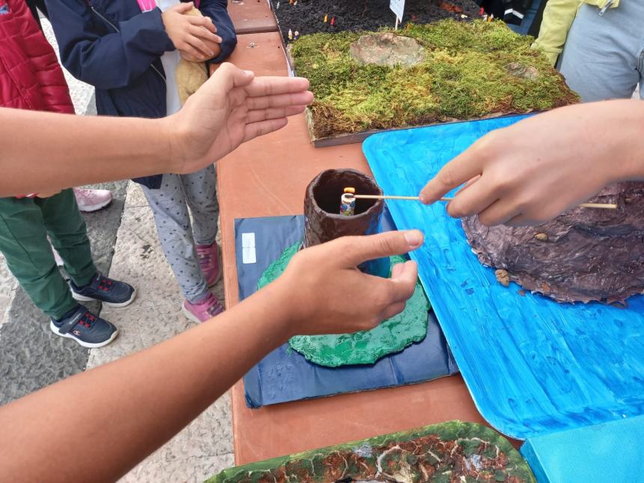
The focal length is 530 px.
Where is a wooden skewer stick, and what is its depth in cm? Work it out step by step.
Location: (448, 199)
Edges: (353, 197), (616, 206)
Size in pixels = √((616 − 353)² + (206 − 197)²) = 263 px
True size ≈ 25.1 cm
Depth = focal length × true size / size in pixels = 530 × 25.1 / 263 = 50.6 cm
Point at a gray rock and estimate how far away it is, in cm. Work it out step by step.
Location: (387, 50)
Edges: (350, 47), (424, 52)
Size in pixels = √((424 − 350)² + (52 − 47)²) = 74 px
True size ≈ 12.6 cm
Depth = focal length × true size / size in pixels = 530 × 12.6 / 74 = 90.2 cm
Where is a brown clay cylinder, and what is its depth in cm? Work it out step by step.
Location: (338, 223)
Edges: (317, 175), (387, 275)
Size in pixels = √((387 − 317)² + (275 − 175)²) = 122 px
True size ≈ 11.7 cm
Depth = focal length × true size / size in pixels = 530 × 11.7 / 122 = 50.8 cm
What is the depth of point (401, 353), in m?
0.530
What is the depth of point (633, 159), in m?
0.451
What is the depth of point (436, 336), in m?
0.548
